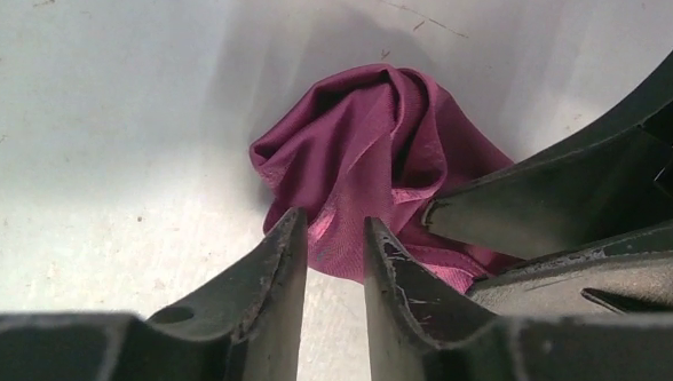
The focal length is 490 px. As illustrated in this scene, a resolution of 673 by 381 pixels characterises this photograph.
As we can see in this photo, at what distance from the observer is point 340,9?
17.1cm

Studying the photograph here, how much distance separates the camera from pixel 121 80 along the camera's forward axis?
141mm

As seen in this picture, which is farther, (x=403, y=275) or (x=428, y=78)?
(x=428, y=78)

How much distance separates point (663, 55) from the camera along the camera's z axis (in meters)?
0.297

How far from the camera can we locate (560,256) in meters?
0.144

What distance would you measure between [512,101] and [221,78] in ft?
0.475

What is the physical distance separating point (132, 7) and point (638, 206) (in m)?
0.183

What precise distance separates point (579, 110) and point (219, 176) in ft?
0.670

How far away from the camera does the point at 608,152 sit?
6.89 inches

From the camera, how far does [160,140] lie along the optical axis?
0.152 meters

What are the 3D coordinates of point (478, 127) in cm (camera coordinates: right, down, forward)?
(6.6, -2.9, 22.8)

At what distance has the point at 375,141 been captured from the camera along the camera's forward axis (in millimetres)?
162

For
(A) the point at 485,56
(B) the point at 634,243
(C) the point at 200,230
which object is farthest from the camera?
(A) the point at 485,56

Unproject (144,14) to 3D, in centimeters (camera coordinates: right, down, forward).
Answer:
(-5.5, -5.1, 13.8)

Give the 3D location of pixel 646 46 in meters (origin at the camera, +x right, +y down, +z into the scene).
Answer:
(0.182, -0.085, 0.283)

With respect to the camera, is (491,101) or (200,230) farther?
(491,101)

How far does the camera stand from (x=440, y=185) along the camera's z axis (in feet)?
0.597

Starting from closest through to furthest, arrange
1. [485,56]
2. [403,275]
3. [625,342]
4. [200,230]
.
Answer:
[625,342]
[403,275]
[200,230]
[485,56]

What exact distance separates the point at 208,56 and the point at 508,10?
13.7cm

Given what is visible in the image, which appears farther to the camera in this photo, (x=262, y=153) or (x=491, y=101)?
(x=491, y=101)

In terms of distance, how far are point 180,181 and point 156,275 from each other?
0.034 meters

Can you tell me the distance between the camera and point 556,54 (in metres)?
0.242

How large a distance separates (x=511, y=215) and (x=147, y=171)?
129mm
